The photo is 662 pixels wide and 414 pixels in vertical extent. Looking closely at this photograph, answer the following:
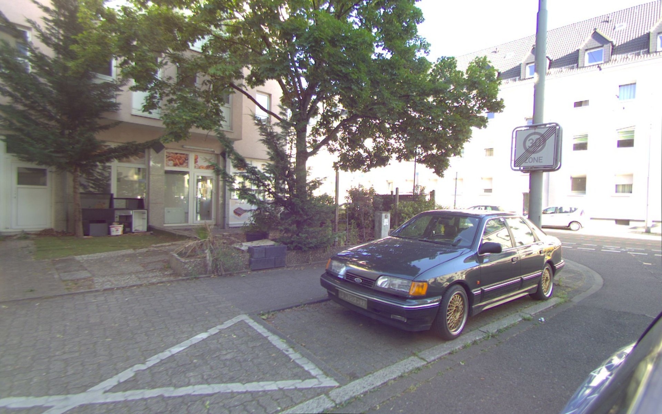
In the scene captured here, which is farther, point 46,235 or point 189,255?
point 46,235

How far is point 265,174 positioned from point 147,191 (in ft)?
28.3

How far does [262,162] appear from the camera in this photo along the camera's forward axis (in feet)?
25.5

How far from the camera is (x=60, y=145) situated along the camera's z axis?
8957 mm

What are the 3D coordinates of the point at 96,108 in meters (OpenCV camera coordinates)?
(-6.96, -2.74, 10.34)

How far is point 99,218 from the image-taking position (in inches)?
437

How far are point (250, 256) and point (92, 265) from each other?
2.87 m

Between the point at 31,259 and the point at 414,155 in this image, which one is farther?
the point at 414,155

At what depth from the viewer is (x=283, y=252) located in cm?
680

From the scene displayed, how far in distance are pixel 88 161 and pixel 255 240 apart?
606cm

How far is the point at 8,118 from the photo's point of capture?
8340 millimetres

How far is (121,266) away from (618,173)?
29.6 metres

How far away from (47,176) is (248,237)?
8.10 meters

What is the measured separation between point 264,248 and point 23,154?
8090 millimetres

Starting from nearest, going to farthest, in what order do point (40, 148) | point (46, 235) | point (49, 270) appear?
1. point (49, 270)
2. point (40, 148)
3. point (46, 235)

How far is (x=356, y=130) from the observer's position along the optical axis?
43.6 ft

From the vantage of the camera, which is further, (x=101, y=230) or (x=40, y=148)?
(x=101, y=230)

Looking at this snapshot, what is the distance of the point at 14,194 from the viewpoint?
10476 millimetres

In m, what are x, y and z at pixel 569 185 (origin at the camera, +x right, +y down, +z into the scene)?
(17.90, -1.24, 25.26)

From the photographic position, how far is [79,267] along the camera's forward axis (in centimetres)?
623

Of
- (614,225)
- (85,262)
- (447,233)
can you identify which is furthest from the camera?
(614,225)

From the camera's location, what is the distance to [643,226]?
22.4m

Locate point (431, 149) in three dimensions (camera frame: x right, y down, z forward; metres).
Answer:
(3.64, -1.78, 11.94)
